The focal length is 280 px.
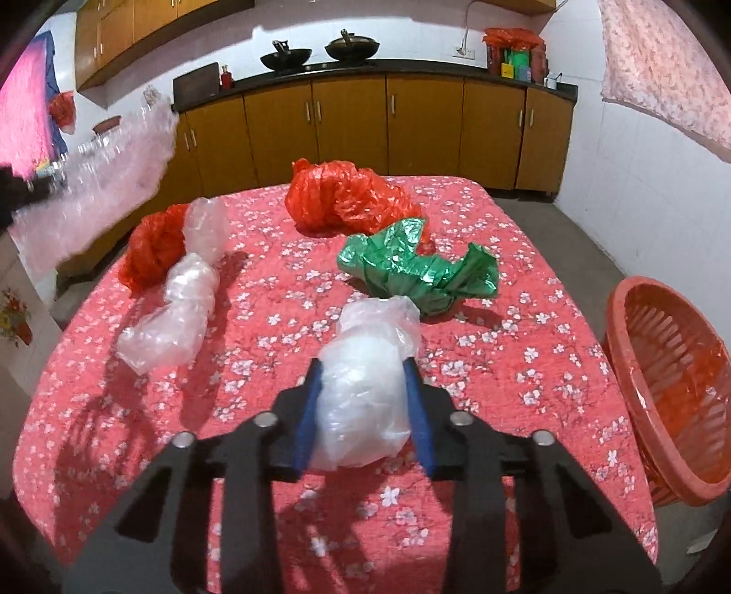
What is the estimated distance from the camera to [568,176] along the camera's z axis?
4.299 feet

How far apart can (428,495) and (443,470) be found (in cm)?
6.2

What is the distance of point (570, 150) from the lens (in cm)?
121.3

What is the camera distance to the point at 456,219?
0.293 metres

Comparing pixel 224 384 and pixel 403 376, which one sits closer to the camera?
pixel 403 376

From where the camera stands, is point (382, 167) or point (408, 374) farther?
point (382, 167)

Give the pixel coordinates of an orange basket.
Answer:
(676, 388)

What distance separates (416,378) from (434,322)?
0.290 feet

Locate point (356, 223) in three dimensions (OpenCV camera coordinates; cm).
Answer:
(-0.8, -6.9, 25.8)

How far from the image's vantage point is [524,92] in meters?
1.051

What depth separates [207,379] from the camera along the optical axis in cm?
15.7

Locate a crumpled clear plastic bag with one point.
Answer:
[365, 393]

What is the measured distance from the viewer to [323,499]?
0.105 m

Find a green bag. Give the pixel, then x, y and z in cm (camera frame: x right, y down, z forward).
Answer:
[420, 265], at (3.6, -2.0, 17.6)

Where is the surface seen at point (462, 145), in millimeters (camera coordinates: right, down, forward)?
(542, -848, 1329)

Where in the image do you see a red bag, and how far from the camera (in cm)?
[351,196], 25.4 cm

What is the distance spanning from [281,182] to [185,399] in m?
1.567

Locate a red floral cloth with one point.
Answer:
(274, 502)

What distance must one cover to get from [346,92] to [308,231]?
1293 millimetres

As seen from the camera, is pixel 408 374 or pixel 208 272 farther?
pixel 208 272

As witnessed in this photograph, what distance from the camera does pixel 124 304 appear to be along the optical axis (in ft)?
0.716

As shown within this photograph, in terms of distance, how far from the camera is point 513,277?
0.708 ft
